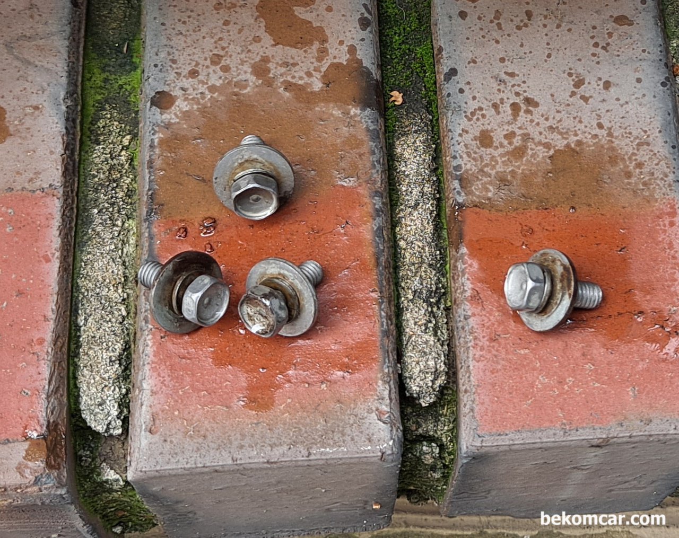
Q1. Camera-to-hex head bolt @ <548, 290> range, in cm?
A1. Roughly 24.0 cm

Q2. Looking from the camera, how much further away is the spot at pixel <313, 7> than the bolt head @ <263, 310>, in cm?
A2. Roughly 4.2 cm

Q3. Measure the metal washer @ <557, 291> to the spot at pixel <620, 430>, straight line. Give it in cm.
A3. Roughly 3.5 cm

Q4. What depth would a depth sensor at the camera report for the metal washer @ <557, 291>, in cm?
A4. Roughly 24.2 cm

